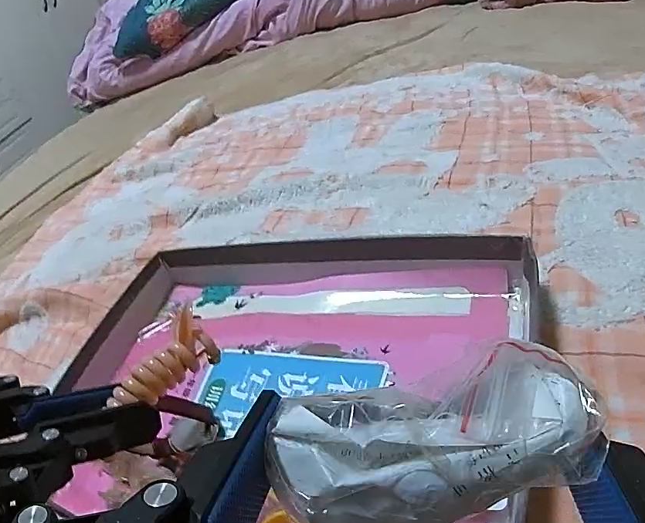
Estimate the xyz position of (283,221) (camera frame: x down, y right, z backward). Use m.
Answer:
(-0.038, -0.037, -0.447)

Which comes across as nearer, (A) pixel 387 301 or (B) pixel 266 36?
(A) pixel 387 301

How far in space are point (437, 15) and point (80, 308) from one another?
1152 mm

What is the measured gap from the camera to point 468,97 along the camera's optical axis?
58.1 cm

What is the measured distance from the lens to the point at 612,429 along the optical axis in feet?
0.618

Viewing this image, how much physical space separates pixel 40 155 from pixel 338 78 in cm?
106.1

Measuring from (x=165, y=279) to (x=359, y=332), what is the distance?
195mm

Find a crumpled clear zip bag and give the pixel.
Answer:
[432, 453]

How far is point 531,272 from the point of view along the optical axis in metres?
0.251

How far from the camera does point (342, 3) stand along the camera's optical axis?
1.282m

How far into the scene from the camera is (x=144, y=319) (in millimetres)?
378

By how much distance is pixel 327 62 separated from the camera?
0.972 metres

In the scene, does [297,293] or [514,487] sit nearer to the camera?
[514,487]

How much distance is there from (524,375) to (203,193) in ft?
1.672

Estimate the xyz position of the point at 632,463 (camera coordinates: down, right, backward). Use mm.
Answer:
(40, 59, -72)

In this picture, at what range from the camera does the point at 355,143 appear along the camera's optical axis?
547mm

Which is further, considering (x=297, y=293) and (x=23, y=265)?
(x=23, y=265)

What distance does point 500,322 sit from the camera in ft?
0.884
